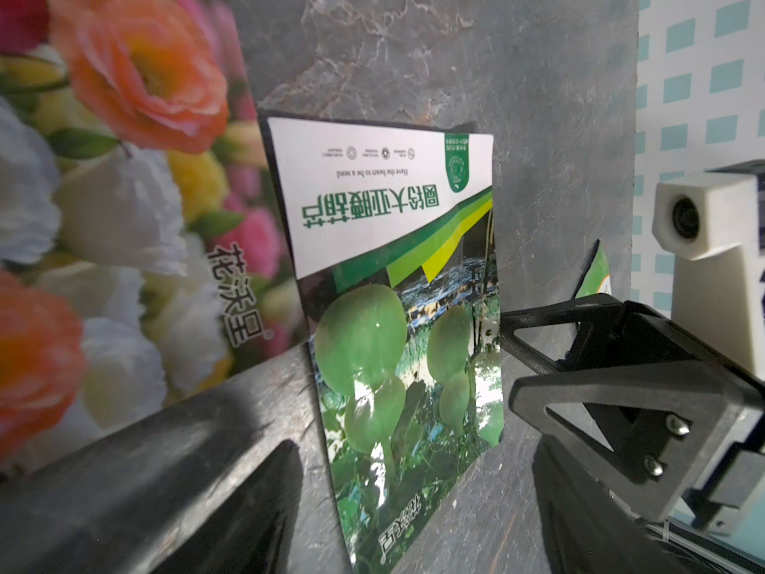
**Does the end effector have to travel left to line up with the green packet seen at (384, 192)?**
Yep

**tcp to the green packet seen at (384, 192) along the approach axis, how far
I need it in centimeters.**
Around 6.9 cm

